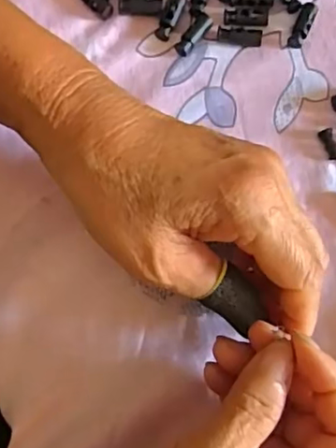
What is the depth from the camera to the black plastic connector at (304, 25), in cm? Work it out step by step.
Opposite edges: (311, 2), (293, 48)
Real size across the view ~ 2.7 cm
Size in the image = sqrt((311 - 293)**2 + (48 - 2)**2) = 49 px
Focal length ~ 590 px
Distance = focal length * real size / size in the image = 590 * 2.7 / 49 = 32.5 cm
